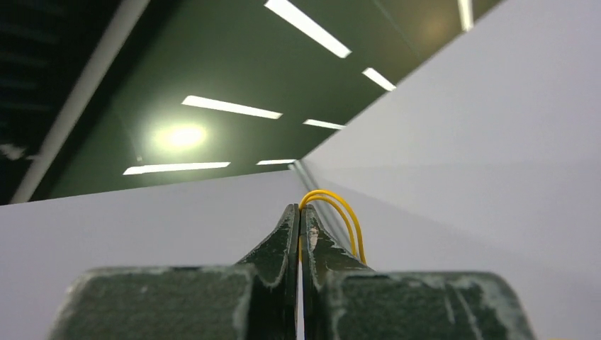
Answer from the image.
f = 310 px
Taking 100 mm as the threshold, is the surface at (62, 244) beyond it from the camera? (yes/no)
Yes.

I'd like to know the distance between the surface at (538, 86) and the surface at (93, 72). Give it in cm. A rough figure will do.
182 cm.

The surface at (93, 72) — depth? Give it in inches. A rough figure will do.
60 in.

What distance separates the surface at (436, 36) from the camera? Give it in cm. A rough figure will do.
262 cm.

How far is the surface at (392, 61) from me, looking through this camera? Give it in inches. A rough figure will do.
106 in.

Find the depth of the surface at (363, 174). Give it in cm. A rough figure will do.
72 cm.

